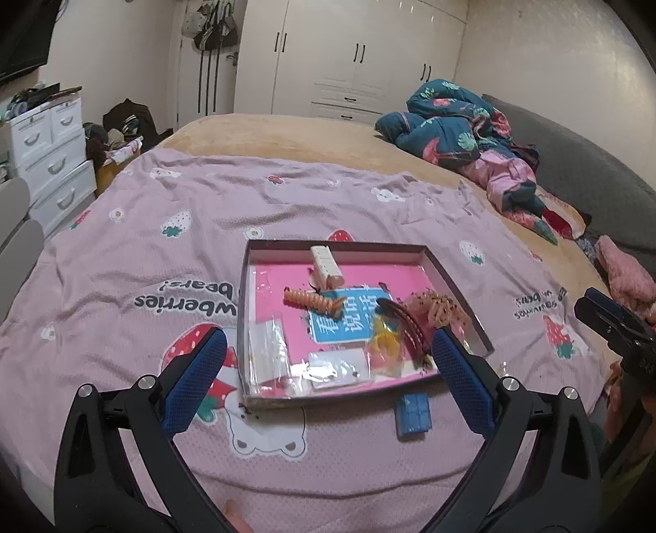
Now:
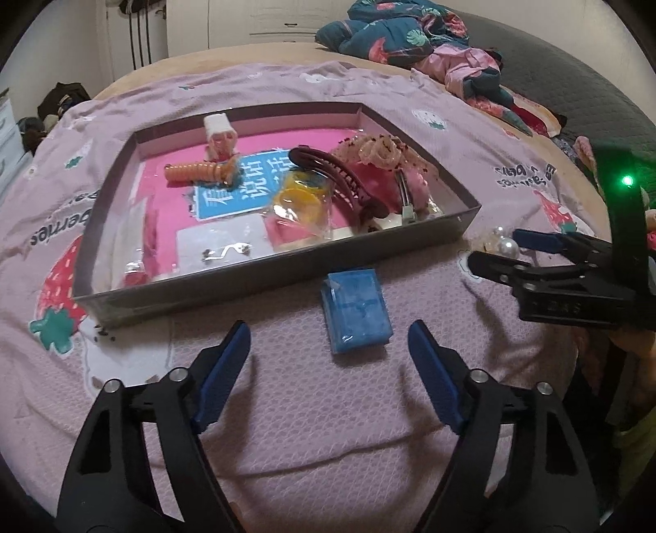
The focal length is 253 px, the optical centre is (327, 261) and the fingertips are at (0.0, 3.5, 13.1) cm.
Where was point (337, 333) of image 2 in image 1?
[404, 426]
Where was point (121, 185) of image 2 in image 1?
[246, 294]
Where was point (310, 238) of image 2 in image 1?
[391, 369]
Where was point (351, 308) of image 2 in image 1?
[413, 414]
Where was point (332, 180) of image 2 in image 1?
[405, 325]
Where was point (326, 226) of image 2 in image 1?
[400, 361]
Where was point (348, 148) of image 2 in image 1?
[419, 305]
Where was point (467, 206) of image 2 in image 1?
[487, 349]
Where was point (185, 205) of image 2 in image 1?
[304, 327]
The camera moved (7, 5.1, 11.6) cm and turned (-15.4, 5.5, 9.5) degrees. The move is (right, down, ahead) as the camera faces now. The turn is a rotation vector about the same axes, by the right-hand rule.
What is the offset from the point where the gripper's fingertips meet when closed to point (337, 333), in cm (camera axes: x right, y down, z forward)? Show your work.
Same point in image 1: (404, 426)
Lens distortion: too large to triangulate
Estimated depth ≈ 12.2 cm
Right of the camera = (x - centre x) * depth / focal length = (337 - 327) * 12.2 / 253 = 0.5 cm
Down from the camera = (y - centre y) * depth / focal length = (333 - 261) * 12.2 / 253 = 3.5 cm
Offset = (right, down, depth) - fingertips = (0.5, 3.5, 12.2) - (0.0, 3.5, 13.1) = (0.5, 0.0, -0.9) cm
Is that point where the fingertips would close? yes
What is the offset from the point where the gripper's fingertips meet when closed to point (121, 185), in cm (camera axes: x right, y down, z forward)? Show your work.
Same point in image 1: (246, 294)
Lens distortion: too large to triangulate
Estimated depth ≈ 17.3 cm
Right of the camera ≈ -19.7 cm
Down from the camera ≈ -7.2 cm
Offset = (right, down, depth) - fingertips = (-19.7, -7.2, 17.3) - (0.0, 3.5, 13.1) = (-19.7, -10.7, 4.2) cm
Is that point where the fingertips would close? no
